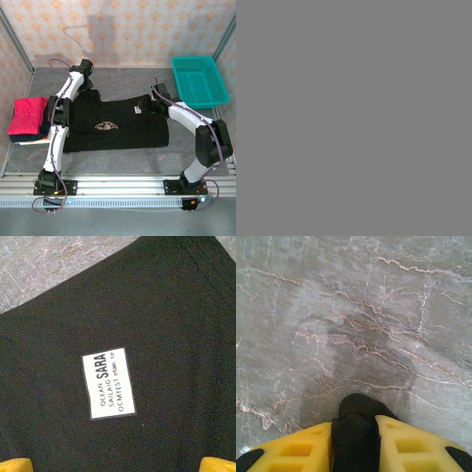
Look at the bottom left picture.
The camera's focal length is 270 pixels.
how far till the fingertips are even with the label at pixel [108, 384]
Round it. Write numbers in words.
=> Four inches
how far to the black t-shirt at pixel [180, 345] from gripper tips in each direction
Round it. Write numbers in words.
=> Two inches to the right, zero inches up and four inches forward
